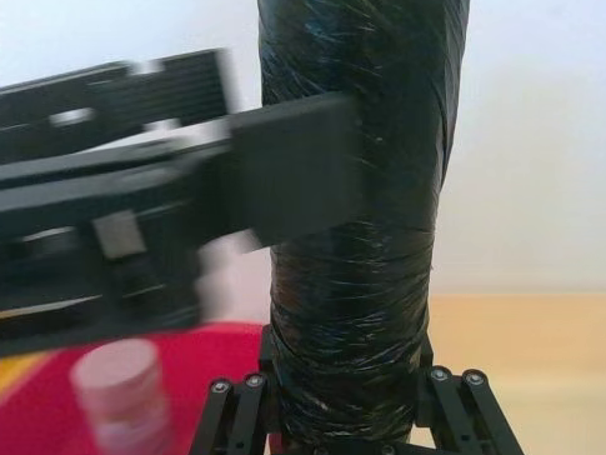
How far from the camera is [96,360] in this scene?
31.9cm

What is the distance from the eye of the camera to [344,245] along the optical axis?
0.367 feet

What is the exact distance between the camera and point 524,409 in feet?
1.179

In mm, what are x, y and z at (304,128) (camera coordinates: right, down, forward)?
(0, -17, 85)

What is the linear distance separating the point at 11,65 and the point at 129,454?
33.0 cm

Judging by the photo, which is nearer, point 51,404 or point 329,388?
point 329,388

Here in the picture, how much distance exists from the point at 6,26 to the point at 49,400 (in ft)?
0.981

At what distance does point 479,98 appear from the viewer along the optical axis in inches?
14.38

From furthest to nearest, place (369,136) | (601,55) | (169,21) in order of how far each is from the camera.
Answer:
(169,21)
(601,55)
(369,136)

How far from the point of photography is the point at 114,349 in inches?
12.97

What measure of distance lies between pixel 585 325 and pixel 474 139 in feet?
0.542

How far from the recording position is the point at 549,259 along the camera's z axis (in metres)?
0.403

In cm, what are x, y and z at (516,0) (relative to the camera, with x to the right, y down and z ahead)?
(15.1, -16.0, 33.9)

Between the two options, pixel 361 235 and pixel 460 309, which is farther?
pixel 460 309

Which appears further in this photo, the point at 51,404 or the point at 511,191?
the point at 511,191

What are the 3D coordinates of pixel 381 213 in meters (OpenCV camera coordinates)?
(0.017, -0.003, 0.107)

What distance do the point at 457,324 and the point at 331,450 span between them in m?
0.288

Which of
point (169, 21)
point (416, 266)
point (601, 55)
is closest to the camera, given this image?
point (416, 266)

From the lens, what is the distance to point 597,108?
0.355 metres

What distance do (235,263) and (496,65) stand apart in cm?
27.3

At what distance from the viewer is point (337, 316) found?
0.408 ft

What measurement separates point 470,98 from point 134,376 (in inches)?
11.98

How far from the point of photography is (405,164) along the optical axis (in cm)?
10.1
